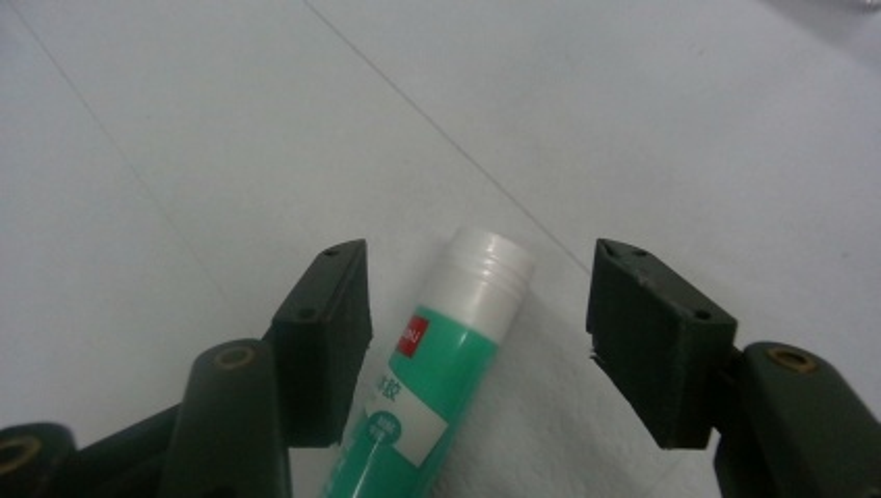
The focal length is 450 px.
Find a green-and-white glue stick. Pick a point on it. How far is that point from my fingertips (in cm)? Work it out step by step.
Where the fingertips would meet: pixel (475, 274), depth: about 11.2 cm
Green-and-white glue stick: pixel (437, 364), depth: about 11.2 cm
Ahead = object depth - fingertip depth = 11.2 - 11.2 = 0.0 cm
Right of the fingertips: about -0.9 cm
Down from the fingertips: about 2.2 cm
Distance = sqrt(ahead^2 + right^2 + down^2) = sqrt(0.0^2 + (-0.9)^2 + 2.2^2) = 2.4 cm
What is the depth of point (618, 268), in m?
0.086
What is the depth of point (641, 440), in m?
0.127
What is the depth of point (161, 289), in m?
0.151
